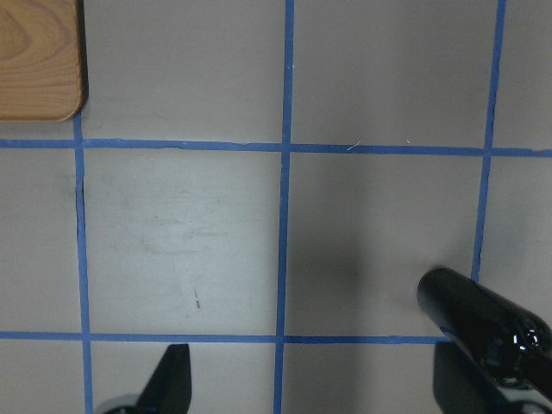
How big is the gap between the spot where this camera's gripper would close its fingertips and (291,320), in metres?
0.349

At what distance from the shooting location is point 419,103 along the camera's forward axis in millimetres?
465

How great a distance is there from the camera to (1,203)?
470mm

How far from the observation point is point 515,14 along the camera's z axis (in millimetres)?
454

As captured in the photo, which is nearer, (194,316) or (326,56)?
(326,56)

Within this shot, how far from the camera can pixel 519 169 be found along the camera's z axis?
0.479 metres

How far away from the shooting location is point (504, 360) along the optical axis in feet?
1.083

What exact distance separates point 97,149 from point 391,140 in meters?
0.343

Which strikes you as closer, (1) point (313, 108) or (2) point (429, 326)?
(1) point (313, 108)

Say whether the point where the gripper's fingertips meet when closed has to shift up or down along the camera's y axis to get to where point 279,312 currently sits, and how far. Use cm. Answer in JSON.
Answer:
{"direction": "down", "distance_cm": 7.4}

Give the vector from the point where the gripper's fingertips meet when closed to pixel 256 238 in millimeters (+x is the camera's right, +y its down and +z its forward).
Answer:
(-40, -19, 323)

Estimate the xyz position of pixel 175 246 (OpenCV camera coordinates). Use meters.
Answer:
(-0.126, 0.048, 0.482)

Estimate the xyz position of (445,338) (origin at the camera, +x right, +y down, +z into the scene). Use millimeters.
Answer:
(212, 169, 510)

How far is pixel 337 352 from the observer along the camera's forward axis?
19.92 inches

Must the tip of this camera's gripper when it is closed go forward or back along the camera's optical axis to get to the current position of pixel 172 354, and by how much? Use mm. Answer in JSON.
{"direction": "back", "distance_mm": 25}

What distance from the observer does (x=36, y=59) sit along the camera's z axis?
446 mm

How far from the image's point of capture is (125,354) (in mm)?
499

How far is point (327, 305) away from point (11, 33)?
1.581 ft

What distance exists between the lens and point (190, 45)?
0.451 meters

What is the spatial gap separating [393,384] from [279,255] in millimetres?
226

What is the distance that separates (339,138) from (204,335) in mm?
293

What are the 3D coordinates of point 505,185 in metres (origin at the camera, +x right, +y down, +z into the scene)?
(0.273, -0.025, 0.482)

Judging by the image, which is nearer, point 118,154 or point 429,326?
point 118,154

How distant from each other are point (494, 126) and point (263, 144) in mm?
274

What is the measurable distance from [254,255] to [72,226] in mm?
220
